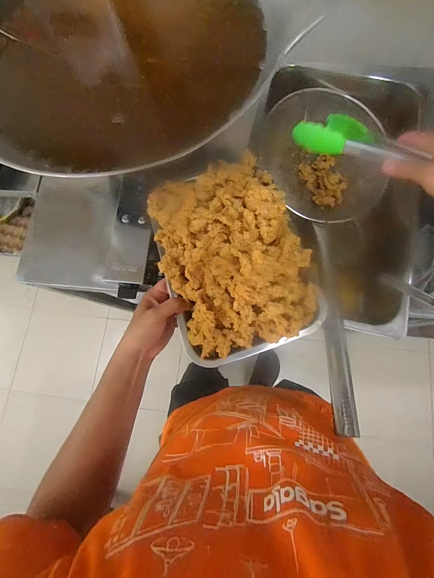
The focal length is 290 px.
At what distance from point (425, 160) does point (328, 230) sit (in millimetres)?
262

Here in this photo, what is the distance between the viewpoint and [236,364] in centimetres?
146.3

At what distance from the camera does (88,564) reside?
9.03 inches

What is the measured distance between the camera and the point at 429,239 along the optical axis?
0.591 meters

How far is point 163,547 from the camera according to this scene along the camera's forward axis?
9.17 inches

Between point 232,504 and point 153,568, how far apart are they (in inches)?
3.14

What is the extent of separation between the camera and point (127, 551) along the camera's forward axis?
0.761 feet

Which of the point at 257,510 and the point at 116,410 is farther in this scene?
the point at 116,410

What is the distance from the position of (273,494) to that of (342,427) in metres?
0.160

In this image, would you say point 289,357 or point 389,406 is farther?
point 289,357

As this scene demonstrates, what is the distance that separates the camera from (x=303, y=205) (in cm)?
63.5

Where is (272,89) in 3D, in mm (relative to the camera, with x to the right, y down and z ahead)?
(115, -412, 552)

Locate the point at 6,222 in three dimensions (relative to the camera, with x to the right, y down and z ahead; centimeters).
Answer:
(-98.4, -32.3, 141.7)

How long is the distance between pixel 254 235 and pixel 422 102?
0.499 meters

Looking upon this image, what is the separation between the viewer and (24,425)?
1676 millimetres

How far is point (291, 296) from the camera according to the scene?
39.6 centimetres

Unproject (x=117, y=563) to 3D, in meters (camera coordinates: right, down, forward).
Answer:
(-0.068, 0.190, 0.225)

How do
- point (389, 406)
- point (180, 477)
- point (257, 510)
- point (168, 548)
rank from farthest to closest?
point (389, 406) > point (180, 477) > point (257, 510) > point (168, 548)

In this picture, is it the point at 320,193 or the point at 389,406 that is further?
the point at 389,406

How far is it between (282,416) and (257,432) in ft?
0.140

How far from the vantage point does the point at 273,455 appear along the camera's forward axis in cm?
30.6

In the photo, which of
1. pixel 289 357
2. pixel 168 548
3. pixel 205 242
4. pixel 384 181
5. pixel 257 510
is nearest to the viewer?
pixel 168 548

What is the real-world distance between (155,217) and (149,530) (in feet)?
1.202
